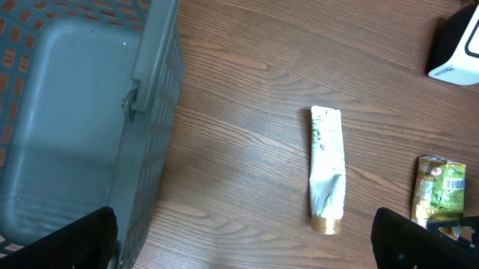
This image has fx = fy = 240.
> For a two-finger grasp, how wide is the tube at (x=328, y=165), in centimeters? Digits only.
5.5
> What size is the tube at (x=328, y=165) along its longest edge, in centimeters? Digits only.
21.1
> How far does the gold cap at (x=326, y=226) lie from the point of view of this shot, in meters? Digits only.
0.391
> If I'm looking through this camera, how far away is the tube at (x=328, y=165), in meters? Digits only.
0.401
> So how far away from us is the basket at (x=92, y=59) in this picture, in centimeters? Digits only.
40.5
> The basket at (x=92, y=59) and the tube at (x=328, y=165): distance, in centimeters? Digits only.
43.2
